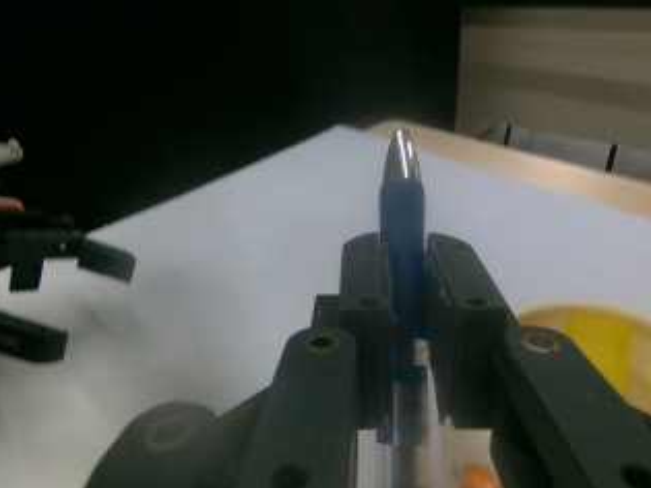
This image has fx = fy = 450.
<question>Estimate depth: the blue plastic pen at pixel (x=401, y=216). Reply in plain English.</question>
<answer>Somewhere near 90 millimeters.</answer>
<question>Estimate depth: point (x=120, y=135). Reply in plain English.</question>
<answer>Somewhere near 896 millimeters.</answer>
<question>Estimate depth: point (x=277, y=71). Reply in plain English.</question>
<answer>Somewhere near 1043 millimeters.</answer>
